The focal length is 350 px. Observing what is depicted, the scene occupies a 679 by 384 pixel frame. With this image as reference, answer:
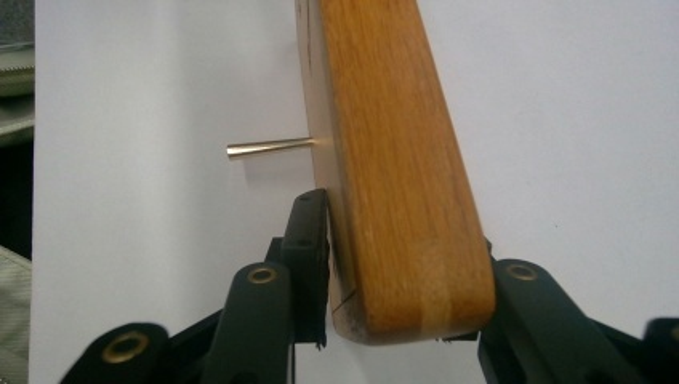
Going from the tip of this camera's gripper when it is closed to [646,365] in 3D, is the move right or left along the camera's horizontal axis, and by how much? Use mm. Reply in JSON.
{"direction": "right", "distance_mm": 41}

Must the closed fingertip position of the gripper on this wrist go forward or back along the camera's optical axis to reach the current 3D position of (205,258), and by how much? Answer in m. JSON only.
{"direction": "forward", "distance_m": 0.051}

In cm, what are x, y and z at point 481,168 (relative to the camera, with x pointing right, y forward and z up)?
(8.2, 20.0, 1.3)

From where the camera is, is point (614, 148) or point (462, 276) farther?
point (614, 148)

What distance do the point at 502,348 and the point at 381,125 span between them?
5.0cm

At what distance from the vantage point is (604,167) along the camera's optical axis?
0.21m

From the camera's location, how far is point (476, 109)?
0.21 metres

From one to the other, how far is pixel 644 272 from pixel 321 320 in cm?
20.5

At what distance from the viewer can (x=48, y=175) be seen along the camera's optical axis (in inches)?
6.60

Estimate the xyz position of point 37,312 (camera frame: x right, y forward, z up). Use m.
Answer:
(-0.128, 0.147, -0.052)

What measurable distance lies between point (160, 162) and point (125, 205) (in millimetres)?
27

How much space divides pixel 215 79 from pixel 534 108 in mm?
196

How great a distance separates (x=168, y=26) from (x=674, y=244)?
0.32 metres

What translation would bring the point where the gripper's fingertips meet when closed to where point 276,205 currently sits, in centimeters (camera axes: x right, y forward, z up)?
(-4.1, 6.4, -0.1)

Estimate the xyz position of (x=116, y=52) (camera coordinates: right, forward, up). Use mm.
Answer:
(-126, 196, 79)

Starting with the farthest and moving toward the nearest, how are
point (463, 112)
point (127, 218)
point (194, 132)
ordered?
point (463, 112), point (194, 132), point (127, 218)

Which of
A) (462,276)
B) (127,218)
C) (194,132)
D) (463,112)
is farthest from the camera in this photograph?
(463,112)

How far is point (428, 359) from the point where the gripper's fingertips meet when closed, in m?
0.09

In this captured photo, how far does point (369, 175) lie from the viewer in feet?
0.23

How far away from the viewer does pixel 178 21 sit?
20.8 centimetres

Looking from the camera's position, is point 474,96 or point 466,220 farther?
point 474,96

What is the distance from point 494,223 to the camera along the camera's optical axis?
0.19 metres

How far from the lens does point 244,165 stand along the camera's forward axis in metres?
0.18

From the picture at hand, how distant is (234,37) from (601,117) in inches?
9.36

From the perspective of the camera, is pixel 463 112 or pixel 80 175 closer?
pixel 80 175

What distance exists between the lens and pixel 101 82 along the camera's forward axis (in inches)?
7.40

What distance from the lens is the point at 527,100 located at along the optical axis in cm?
22.1
